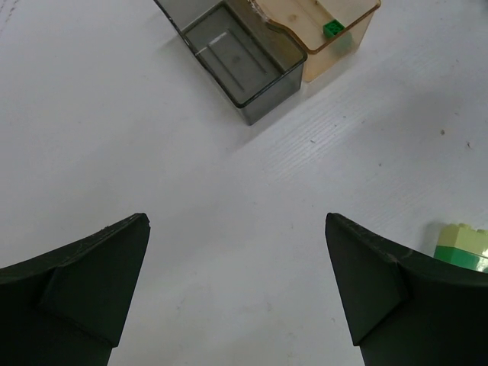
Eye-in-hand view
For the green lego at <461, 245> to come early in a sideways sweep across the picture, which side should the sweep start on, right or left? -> Right
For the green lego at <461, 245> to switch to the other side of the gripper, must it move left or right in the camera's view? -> Left
